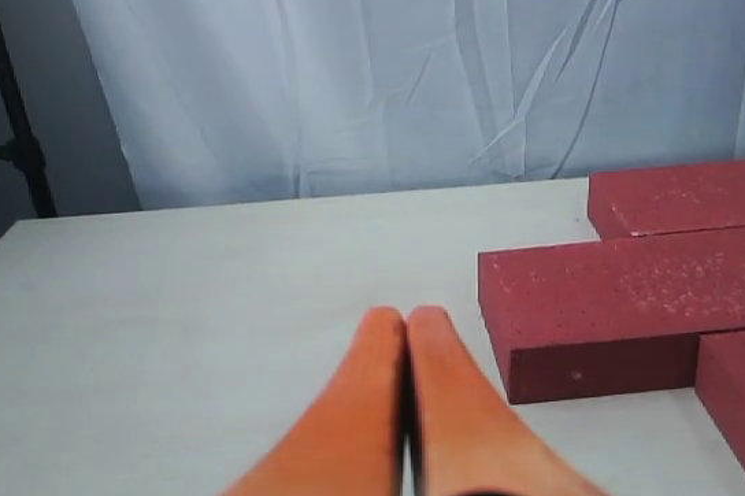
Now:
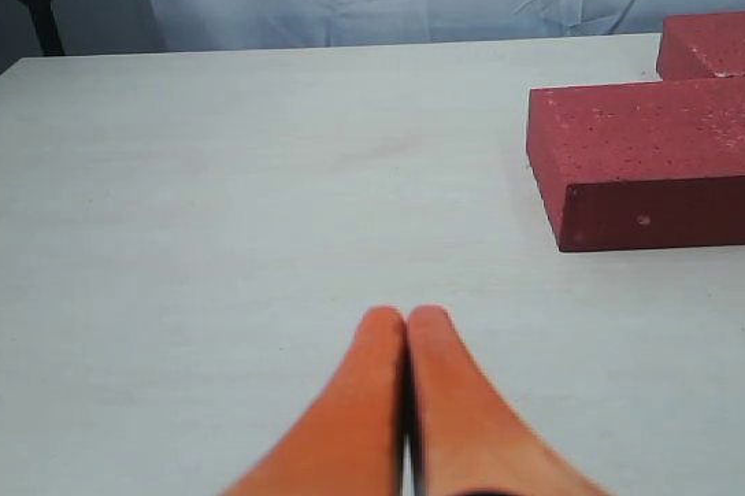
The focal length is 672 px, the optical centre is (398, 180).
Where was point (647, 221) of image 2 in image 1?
[579, 375]
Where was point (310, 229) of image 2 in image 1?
[290, 390]
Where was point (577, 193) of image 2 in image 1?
[519, 357]
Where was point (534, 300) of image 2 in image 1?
hidden
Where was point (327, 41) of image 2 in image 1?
[299, 194]
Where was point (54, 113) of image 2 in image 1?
[50, 278]
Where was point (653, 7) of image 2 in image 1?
[585, 159]
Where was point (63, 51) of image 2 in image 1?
[56, 212]
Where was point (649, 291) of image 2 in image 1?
[584, 440]
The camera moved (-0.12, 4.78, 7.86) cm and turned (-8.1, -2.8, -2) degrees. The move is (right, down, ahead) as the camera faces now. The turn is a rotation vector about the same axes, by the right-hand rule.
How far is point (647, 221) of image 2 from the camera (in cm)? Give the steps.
In image 1: (579, 375)
Lens distortion: small
Corrected for the turn = (579, 375) rotated by (8.1, 2.8, 2) degrees = (603, 284)
Shift in y = 284 - 221 = 63 px
Pixels from centre = 284 - 180 = 104 px
Depth = (focal length * move down - pixels from centre * move ahead) / shift = (672 * 4.78 - 104 * 7.86) / 63 = (3212.16 - 817.44) / 63 = 2394.72 / 63 = 38.0 cm
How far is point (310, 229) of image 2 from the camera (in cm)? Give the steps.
In image 1: (290, 390)
Lens distortion: small
Corrected for the turn = (290, 390) rotated by (8.1, 2.8, 2) degrees = (321, 285)
Shift in y = 285 - 229 = 56 px
Pixels from centre = 285 - 180 = 105 px
Depth = (focal length * move down - pixels from centre * move ahead) / shift = (672 * 4.78 - 105 * 7.86) / 56 = (3212.16 - 825.3) / 56 = 2386.86 / 56 = 42.6 cm
